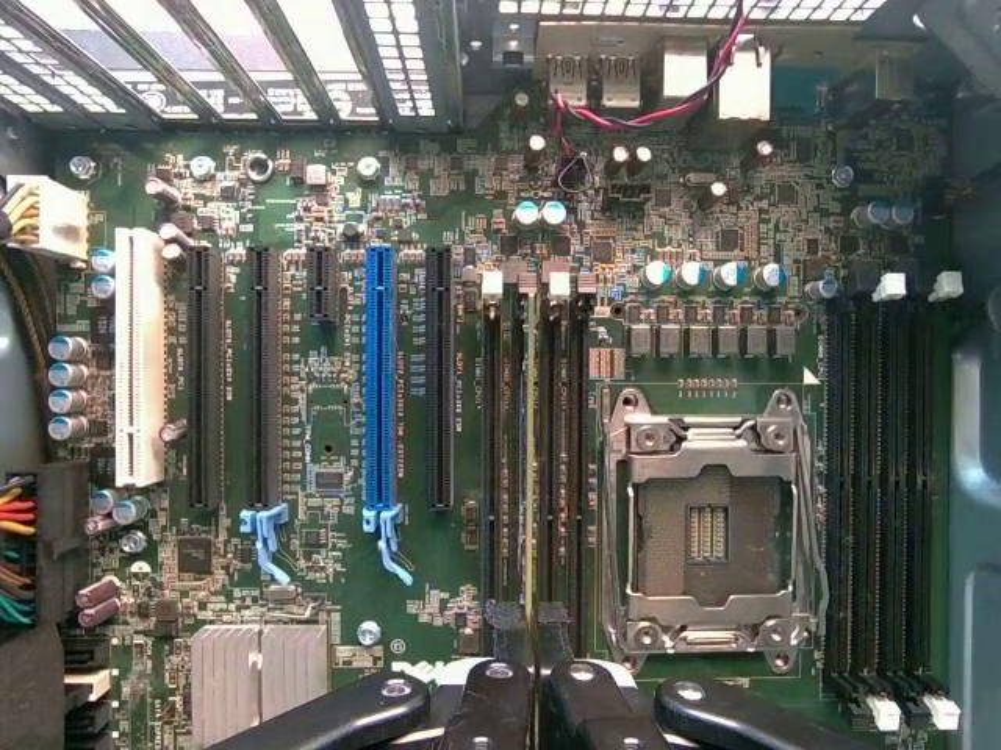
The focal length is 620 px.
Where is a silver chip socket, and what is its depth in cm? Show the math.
Pixel: (706, 530)
Opposite edges: (710, 652), (715, 414)
Apparent size = sqrt((715 - 710)^2 + (652 - 414)^2) = 238 px
True size: about 8.5 cm
Distance from the camera = focal length * true size / apparent size = 620 * 8.5 / 238 = 22.1 cm
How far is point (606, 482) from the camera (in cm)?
21.5
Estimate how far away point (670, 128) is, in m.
0.221
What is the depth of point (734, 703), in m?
0.084
